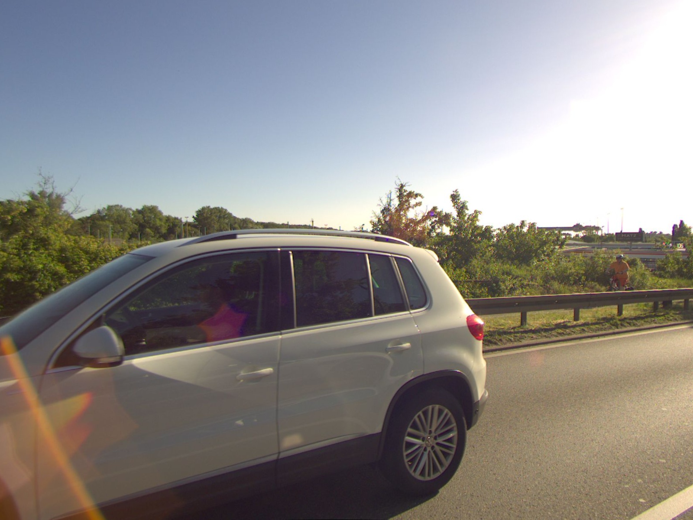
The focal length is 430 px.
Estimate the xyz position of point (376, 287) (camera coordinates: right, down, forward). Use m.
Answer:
(0.20, 0.18, 2.84)

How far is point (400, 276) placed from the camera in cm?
275

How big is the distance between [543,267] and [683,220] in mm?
12917

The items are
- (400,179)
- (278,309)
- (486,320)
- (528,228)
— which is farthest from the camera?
(528,228)

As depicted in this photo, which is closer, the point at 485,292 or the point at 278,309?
the point at 278,309

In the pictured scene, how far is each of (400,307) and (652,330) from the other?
9.52 metres

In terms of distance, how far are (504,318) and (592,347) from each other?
5.33 metres

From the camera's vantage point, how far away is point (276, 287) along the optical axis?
2461 mm

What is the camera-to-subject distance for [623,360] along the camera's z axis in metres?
6.65

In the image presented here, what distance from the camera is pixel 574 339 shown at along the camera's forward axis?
26.8 feet

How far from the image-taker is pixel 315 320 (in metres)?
2.68

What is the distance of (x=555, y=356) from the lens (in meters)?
6.76

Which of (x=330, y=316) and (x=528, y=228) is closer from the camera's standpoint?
(x=330, y=316)

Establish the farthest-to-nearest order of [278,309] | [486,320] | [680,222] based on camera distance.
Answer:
[680,222], [486,320], [278,309]

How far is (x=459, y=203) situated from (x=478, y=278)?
16695 mm

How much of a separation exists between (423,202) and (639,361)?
9802mm

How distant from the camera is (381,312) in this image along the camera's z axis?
2.82 meters

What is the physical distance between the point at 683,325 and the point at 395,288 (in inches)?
431

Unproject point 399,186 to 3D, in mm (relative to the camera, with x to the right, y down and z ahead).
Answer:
(2108, -2789, 16821)

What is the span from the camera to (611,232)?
5805 cm

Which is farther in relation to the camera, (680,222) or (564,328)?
(680,222)

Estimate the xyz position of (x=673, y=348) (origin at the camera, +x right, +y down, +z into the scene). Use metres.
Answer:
(5.93, 1.54, 7.82)

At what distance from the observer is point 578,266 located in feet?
59.9
